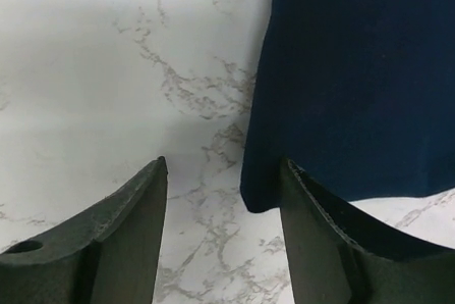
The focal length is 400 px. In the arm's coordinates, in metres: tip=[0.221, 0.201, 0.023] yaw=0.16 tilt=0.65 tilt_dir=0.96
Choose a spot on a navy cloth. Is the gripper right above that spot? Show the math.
Navy cloth: pixel (405, 83)
Going straight down, the gripper lands at: (205, 154)
Gap right in the picture ~ 0.089 m
Gap up in the picture ~ 0.021 m
Picture right, in the arm's axes = (cos(yaw), sin(yaw)) = (cos(0.16), sin(0.16)) = (0.987, 0.159)
Picture up, in the arm's axes = (-sin(yaw), cos(yaw)) = (-0.159, 0.987)
Move = gap right * picture right + gap up * picture up = 0.089 * (0.987, 0.159) + 0.021 * (-0.159, 0.987) = (0.085, 0.035) m
Goal = tip + move = (0.221, 0.201) + (0.085, 0.035) = (0.306, 0.236) m
Distance to move = sqrt(0.085**2 + 0.035**2) = 0.092 m
Lined up (within 0.02 m)? 0.092 >= 0.02, so no
